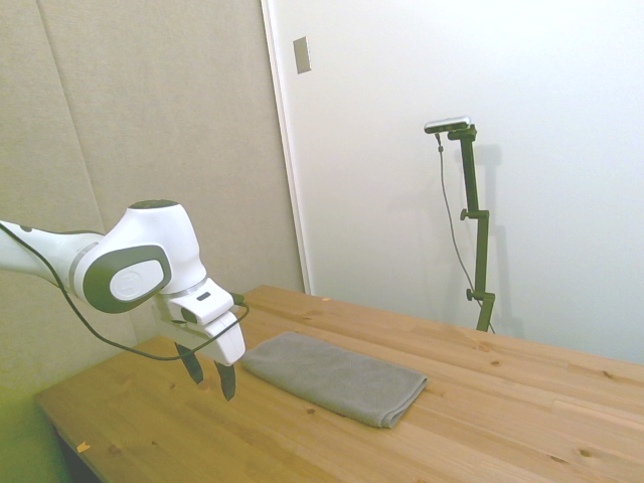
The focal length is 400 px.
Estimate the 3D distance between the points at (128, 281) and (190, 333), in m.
0.166
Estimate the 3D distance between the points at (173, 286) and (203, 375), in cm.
23.6
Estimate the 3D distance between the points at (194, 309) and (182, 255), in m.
0.081
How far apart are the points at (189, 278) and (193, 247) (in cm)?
4.7
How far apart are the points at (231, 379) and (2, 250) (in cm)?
37.3
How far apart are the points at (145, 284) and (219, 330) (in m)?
0.126
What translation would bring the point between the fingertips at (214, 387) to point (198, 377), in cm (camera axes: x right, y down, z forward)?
-3.5, -1.1, 1.9
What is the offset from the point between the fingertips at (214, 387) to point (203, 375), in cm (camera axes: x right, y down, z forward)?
-2.8, -1.2, 2.8
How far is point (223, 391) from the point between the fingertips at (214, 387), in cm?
5.1
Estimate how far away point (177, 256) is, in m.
0.574
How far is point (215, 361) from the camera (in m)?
0.639
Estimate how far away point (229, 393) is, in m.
0.672
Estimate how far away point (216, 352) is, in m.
0.609
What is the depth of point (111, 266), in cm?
49.9
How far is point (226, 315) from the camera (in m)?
0.604
